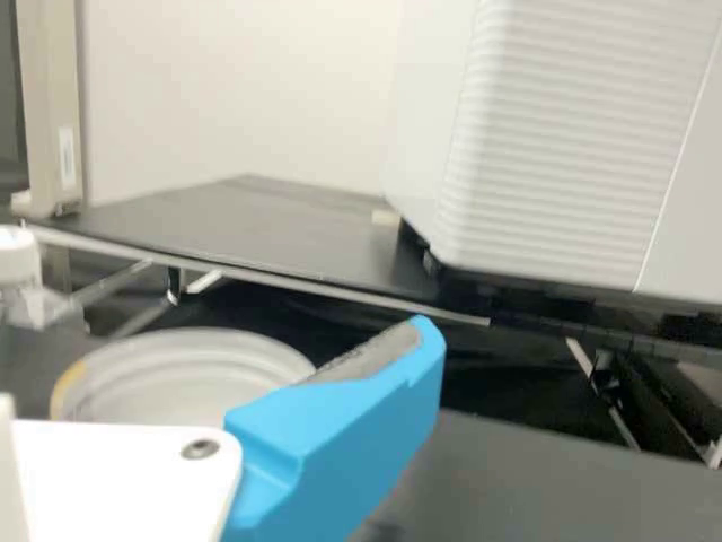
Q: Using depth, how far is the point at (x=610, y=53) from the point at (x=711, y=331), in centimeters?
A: Approximately 24.8 cm.
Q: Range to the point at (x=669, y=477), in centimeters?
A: Approximately 19.8 cm.
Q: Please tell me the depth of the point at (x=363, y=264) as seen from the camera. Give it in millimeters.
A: Approximately 460 mm.
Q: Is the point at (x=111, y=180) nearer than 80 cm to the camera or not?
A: No.
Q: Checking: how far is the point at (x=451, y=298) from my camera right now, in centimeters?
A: Approximately 40.0 cm.
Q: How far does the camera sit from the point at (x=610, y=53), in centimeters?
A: Approximately 28.5 cm.
